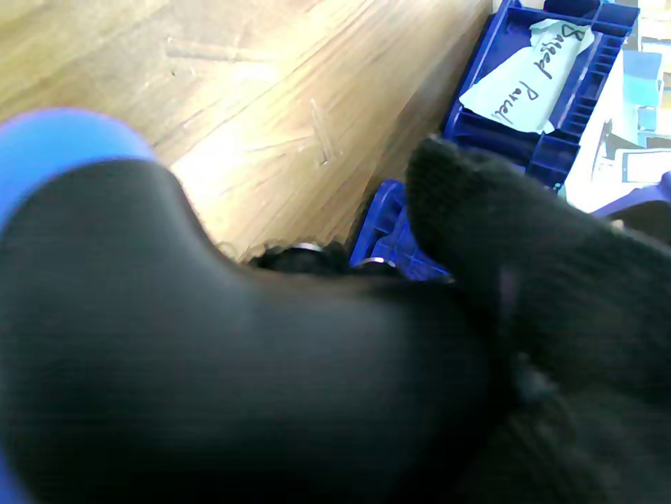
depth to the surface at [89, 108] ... 11.7 centimetres
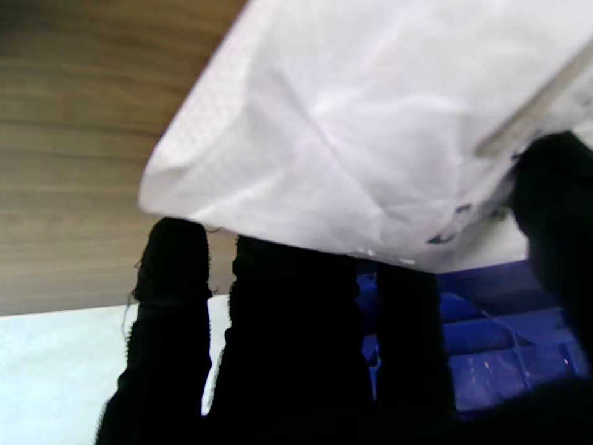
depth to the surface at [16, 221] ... 9.4 centimetres
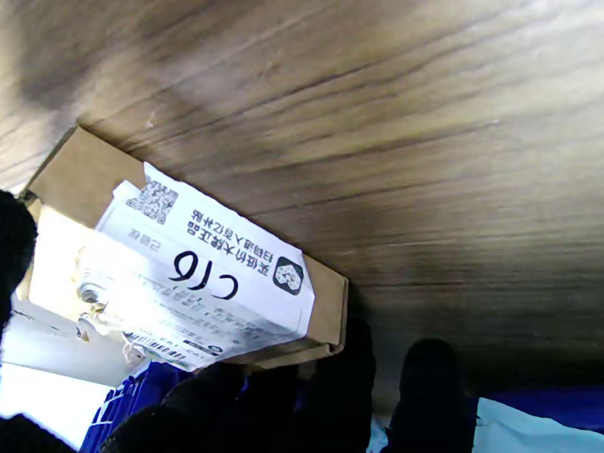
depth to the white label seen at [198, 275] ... 9.7 centimetres
